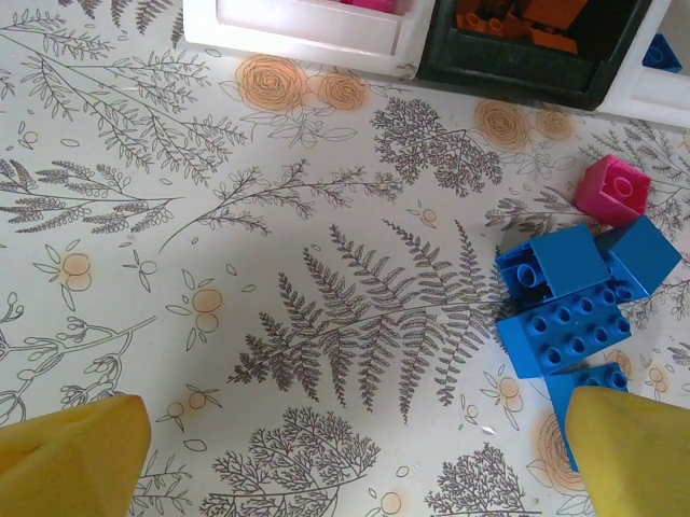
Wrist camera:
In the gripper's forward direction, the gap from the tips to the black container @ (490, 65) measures 18.2 cm.
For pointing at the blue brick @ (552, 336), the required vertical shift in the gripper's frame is down.
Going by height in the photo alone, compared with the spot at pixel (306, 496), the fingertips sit higher.
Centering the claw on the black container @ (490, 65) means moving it 7.5 cm to the right and 6.8 cm up.
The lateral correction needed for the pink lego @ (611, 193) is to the right.
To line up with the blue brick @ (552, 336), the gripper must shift right.
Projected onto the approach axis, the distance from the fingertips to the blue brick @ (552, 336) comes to 10.1 cm.
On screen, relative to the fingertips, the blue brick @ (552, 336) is higher.
